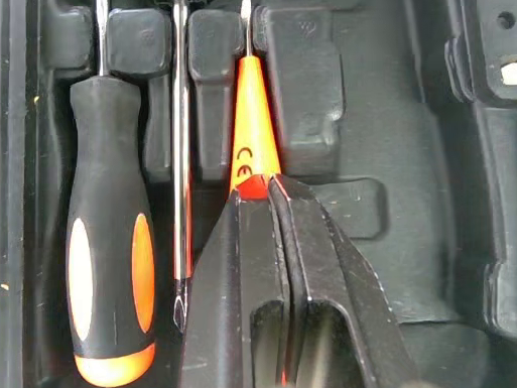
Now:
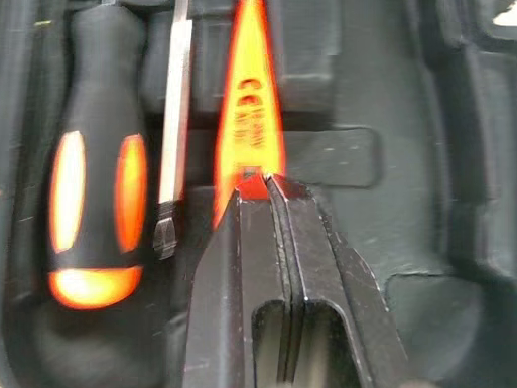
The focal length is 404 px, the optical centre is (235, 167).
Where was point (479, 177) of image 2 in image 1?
[484, 235]
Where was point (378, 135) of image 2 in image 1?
[382, 185]
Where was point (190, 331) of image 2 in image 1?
on the gripper
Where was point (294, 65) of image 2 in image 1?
[297, 131]
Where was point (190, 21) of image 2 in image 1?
[187, 86]
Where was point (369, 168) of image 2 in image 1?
[374, 220]
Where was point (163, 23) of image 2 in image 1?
[159, 89]
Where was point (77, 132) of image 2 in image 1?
[83, 218]
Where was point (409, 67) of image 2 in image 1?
[413, 112]
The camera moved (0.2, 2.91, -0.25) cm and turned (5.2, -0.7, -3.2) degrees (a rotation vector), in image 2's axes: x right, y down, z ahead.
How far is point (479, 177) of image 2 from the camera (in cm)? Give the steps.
In image 1: (484, 235)
Lens distortion: small
With the camera's turn undone = (484, 235) rotated by (-5.2, 0.7, 3.2) degrees = (491, 289)
Disparity in y = 289 − 177 = 112 px
Pixels from centre = 289 − 167 = 122 px
Depth = (focal length × move down − pixels from centre × move ahead) / disparity = (404 × 2.91 − 122 × (-0.25)) / 112 = (1175.64 − (-30.5)) / 112 = 1206.14 / 112 = 10.8 cm
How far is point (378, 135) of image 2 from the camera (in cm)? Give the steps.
In image 1: (382, 185)
Lens distortion: small
With the camera's turn undone = (382, 185) rotated by (-5.2, 0.7, 3.2) degrees = (387, 231)
Disparity in y = 231 − 135 = 96 px
Pixels from centre = 231 − 167 = 64 px
Depth = (focal length × move down − pixels from centre × move ahead) / disparity = (404 × 2.91 − 64 × (-0.25)) / 96 = (1175.64 − (-16)) / 96 = 1191.64 / 96 = 12.4 cm
